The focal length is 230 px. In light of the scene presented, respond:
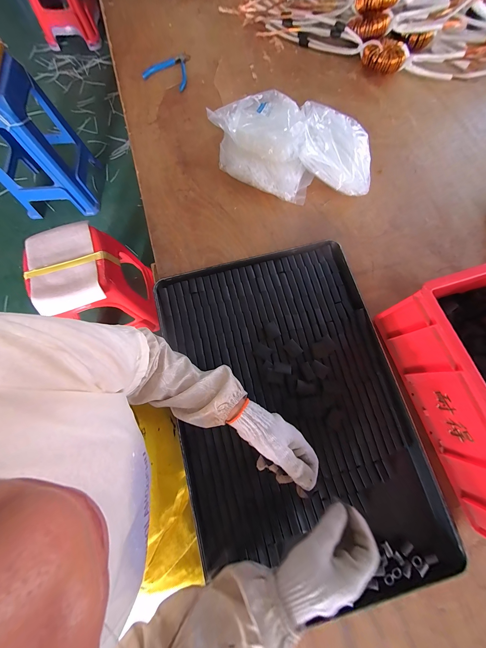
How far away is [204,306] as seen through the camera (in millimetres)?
477

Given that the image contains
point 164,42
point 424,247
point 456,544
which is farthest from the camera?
point 164,42

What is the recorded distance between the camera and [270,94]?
560 millimetres

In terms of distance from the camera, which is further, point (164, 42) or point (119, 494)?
point (164, 42)

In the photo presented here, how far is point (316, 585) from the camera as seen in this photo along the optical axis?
261 millimetres

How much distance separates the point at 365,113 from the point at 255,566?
3.396ft

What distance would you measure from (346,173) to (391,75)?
0.470m

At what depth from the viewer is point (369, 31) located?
676mm

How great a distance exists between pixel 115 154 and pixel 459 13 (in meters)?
1.818

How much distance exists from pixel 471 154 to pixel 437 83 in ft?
0.888

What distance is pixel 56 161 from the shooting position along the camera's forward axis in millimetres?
1246

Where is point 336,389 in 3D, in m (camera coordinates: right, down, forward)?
(0.170, 0.119, 0.422)

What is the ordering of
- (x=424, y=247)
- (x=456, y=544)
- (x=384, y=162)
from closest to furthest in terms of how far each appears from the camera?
(x=456, y=544) → (x=424, y=247) → (x=384, y=162)

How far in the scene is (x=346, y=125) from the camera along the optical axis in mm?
561

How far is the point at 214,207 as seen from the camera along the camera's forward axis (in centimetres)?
55.8

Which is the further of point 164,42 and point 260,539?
point 164,42

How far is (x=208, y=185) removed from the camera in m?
0.575

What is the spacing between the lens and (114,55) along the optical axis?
0.711 meters

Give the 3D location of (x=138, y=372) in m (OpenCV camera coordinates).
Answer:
(-0.153, 0.070, 0.341)

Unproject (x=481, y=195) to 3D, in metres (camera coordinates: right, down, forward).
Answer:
(0.591, -0.318, 0.578)

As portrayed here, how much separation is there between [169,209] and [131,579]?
0.622 m

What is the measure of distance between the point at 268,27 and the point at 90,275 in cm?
98.2

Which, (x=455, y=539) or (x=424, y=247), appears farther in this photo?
(x=424, y=247)
